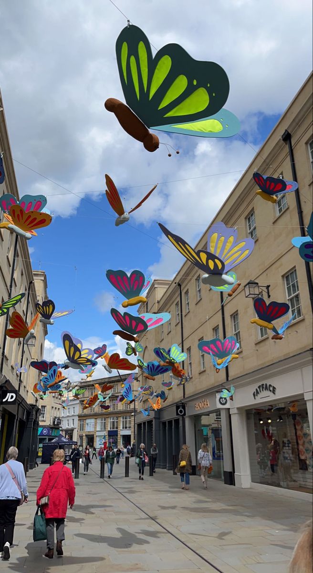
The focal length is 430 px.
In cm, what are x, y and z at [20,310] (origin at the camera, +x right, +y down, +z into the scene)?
(-750, 133, 2383)

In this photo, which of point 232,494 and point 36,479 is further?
point 36,479

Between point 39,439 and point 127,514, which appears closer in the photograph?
point 127,514

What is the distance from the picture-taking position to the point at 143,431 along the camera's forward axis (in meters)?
36.9

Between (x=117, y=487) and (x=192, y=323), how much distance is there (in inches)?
377

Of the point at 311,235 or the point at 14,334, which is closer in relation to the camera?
the point at 311,235

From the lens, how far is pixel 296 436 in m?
13.6

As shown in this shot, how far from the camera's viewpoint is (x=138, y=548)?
25.0 ft

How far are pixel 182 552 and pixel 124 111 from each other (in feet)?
23.1

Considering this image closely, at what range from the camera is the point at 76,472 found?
917 inches

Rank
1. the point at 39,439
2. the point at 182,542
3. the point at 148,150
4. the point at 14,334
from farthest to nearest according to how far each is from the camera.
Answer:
the point at 39,439
the point at 14,334
the point at 182,542
the point at 148,150

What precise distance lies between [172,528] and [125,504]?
173 inches

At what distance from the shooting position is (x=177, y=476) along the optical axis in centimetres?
2355

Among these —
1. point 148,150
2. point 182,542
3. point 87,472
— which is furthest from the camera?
point 87,472

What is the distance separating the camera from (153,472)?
82.2 ft

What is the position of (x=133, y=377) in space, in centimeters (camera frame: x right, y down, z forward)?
(-135, 544, 2567)

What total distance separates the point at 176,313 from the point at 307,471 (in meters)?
16.6

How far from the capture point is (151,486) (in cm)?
1872

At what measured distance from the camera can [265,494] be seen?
46.8 ft

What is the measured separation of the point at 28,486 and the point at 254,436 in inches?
389

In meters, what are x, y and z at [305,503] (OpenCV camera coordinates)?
(4.04, 5.86, 11.68)

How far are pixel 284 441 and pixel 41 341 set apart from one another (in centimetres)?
3018

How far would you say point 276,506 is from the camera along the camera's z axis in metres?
11.9
